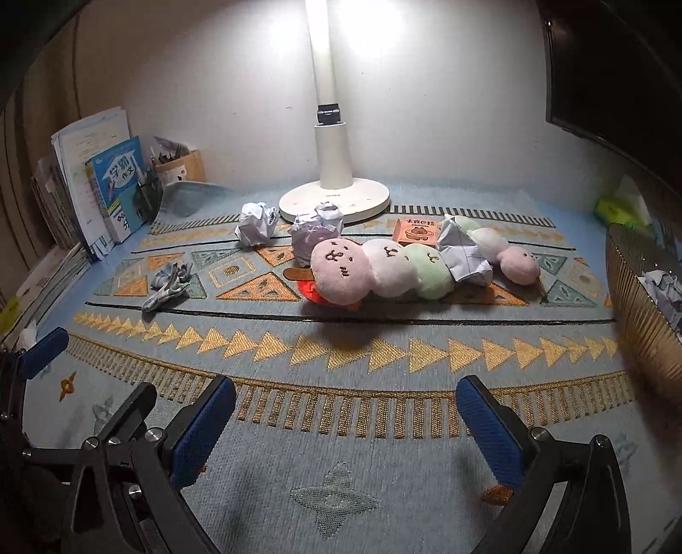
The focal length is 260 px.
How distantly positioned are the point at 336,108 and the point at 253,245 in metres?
0.220

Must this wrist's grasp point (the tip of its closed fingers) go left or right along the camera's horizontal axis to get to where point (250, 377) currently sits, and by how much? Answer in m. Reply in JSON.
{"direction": "left", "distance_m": 0.063}

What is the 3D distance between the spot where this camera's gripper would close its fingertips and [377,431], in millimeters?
37

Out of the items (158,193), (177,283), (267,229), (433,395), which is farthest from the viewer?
(158,193)

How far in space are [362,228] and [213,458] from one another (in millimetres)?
266

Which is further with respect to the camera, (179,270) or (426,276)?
(179,270)

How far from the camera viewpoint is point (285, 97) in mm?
325

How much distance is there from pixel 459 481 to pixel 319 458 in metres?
0.075

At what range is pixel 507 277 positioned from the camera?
194mm

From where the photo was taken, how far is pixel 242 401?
0.487 ft

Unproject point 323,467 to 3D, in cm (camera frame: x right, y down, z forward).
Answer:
(-1.1, 8.5, 11.7)

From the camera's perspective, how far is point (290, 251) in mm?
270

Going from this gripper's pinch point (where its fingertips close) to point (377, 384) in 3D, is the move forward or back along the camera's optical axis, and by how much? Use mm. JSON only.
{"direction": "forward", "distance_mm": 23}

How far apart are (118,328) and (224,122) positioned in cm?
38.3

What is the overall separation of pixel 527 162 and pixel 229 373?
0.515 meters

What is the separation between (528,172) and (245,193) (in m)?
0.517

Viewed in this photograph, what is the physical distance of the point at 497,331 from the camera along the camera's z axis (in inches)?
6.68

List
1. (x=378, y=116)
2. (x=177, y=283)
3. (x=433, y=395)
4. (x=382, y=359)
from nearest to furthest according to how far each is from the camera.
(x=433, y=395)
(x=382, y=359)
(x=177, y=283)
(x=378, y=116)

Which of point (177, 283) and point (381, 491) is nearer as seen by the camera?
point (381, 491)

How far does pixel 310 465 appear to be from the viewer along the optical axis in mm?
118

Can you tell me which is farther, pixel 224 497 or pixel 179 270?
pixel 179 270

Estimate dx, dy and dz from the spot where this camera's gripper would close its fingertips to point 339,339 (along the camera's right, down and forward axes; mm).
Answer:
(-4, -11, 51)

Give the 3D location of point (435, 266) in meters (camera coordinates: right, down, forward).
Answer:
(0.067, -0.027, 0.184)

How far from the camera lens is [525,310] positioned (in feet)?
0.594

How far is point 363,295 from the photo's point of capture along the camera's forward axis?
161mm

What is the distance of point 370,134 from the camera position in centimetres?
35.6

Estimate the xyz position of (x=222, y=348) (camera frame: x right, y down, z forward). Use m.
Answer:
(-0.092, 0.035, 0.182)
